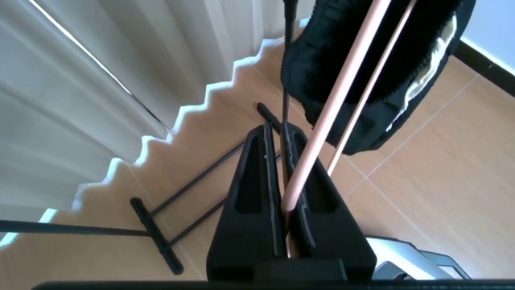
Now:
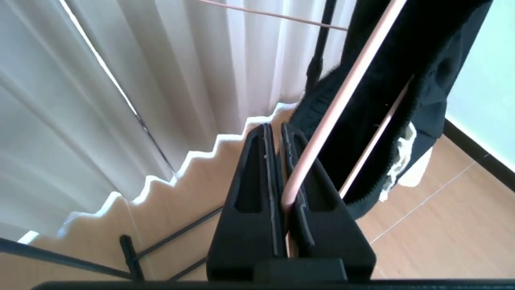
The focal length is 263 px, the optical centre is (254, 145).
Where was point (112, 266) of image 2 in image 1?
[129, 227]
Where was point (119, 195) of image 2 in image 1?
[120, 160]
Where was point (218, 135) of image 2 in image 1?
[207, 86]
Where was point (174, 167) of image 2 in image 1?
[167, 125]
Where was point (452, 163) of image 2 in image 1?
[454, 79]
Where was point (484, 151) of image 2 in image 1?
[488, 62]
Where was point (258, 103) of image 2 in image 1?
[242, 46]
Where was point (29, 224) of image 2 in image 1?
[44, 203]
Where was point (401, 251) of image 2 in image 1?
[403, 175]
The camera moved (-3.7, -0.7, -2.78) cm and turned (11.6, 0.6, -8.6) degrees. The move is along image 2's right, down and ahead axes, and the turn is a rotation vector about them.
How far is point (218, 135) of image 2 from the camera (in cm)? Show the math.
In image 1: (207, 86)
Lens distortion: small
Corrected for the turn = (207, 86) rotated by (-11.6, -0.6, 8.6) degrees = (211, 134)
Shift in x = 211 - 218 = -7 px, too small to triangulate
Depth ≈ 146.2 cm
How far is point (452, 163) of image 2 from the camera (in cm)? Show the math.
In image 1: (454, 79)
Lens distortion: small
Corrected for the turn = (454, 79) rotated by (-11.6, -0.6, 8.6) degrees = (450, 163)
Shift in x = 450 - 452 = -2 px, too small to triangulate
Depth ≈ 141.1 cm
